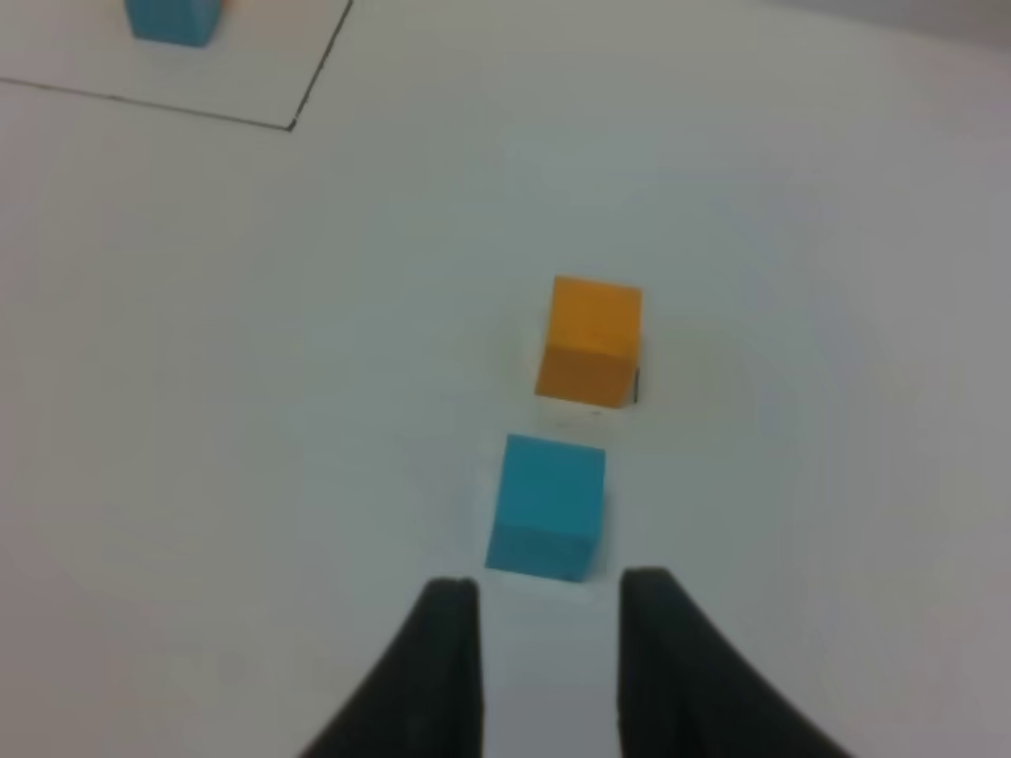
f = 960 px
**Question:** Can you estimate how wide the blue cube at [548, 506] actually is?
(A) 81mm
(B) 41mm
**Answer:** B

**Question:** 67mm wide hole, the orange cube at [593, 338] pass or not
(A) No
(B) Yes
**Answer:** B

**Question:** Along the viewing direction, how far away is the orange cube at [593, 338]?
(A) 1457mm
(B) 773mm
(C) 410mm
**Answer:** C

